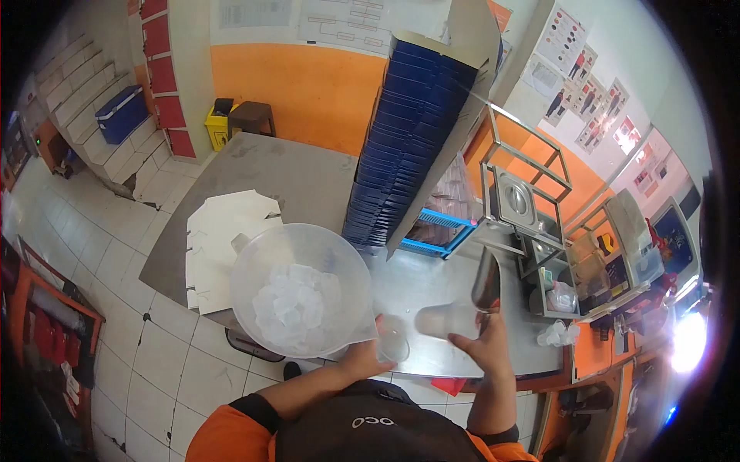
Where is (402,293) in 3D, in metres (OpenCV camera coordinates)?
(0.129, 0.172, 0.618)

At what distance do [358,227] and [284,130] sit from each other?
5.121 ft

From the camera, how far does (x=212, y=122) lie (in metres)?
1.47

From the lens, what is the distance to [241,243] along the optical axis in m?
0.35

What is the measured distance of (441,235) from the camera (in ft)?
2.15

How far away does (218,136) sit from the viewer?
5.427ft

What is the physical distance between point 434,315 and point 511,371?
0.17 metres

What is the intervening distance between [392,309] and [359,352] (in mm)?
212

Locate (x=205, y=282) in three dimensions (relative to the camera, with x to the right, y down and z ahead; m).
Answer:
(-0.385, 0.136, 0.510)

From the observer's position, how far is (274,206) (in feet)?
2.23

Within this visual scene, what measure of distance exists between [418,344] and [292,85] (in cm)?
175.5

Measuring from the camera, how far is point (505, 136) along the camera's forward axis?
1326 millimetres

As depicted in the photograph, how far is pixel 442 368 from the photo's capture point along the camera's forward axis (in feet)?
1.70

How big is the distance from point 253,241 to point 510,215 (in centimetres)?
58.6

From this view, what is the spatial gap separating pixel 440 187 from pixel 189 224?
74.1cm

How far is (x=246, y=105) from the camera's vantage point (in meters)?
1.58

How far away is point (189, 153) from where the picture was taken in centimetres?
151.2

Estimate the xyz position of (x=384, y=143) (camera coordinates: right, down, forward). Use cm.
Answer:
(4.6, -13.4, 35.0)
